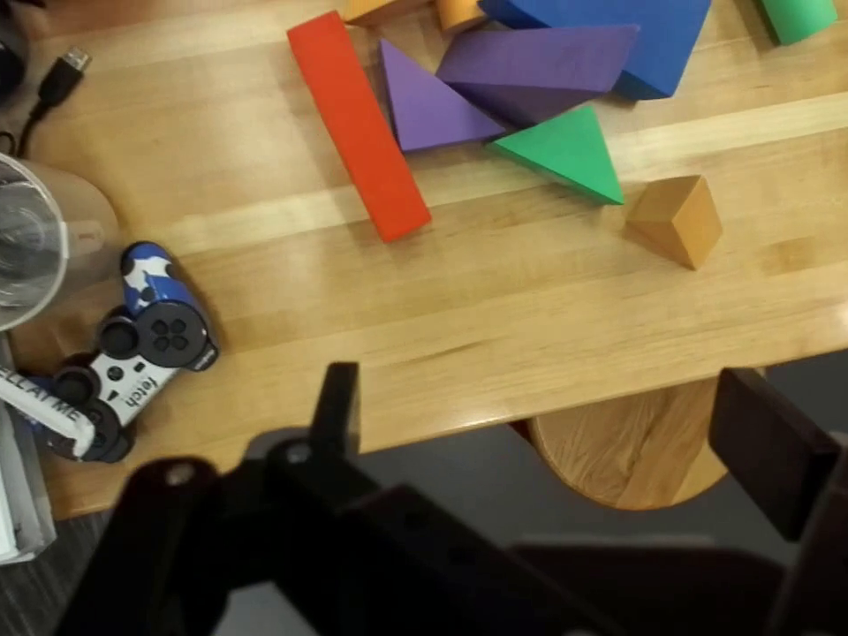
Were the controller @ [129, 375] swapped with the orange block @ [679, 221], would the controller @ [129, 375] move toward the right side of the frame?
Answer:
yes
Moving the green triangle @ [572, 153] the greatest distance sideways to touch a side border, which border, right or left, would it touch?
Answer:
left
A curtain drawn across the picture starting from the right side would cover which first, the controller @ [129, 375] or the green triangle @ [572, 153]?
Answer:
the green triangle
